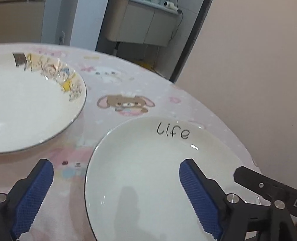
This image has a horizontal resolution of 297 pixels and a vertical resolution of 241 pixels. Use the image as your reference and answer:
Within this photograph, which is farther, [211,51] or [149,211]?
[211,51]

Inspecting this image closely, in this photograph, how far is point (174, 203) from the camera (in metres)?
0.18

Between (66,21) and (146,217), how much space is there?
4.885 feet

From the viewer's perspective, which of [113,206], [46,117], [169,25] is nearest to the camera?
[113,206]

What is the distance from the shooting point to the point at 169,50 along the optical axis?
198.1 cm

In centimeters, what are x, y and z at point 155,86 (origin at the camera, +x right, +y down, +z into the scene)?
(1.6, -6.9, 36.2)

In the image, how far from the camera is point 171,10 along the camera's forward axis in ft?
5.04

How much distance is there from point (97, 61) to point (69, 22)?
1.11m

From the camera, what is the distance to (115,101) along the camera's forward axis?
10.81 inches

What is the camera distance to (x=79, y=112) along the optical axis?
7.11 inches

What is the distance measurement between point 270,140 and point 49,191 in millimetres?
463

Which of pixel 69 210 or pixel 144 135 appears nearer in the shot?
pixel 69 210

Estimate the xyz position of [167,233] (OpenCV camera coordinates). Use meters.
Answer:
(0.023, 0.107, 0.149)

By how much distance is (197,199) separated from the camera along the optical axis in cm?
8.9

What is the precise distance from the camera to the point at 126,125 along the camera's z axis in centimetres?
18.5

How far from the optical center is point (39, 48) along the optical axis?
1.033 feet

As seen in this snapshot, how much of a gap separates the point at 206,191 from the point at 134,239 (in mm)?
94

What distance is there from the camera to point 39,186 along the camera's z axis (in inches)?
3.17

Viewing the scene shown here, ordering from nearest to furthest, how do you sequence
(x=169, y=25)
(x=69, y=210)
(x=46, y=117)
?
(x=69, y=210) → (x=46, y=117) → (x=169, y=25)

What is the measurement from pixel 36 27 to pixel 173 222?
1220 millimetres

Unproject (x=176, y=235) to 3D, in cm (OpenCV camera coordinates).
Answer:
(3.1, 11.0, 15.0)

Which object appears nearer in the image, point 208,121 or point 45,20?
point 208,121

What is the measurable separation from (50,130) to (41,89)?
87 millimetres
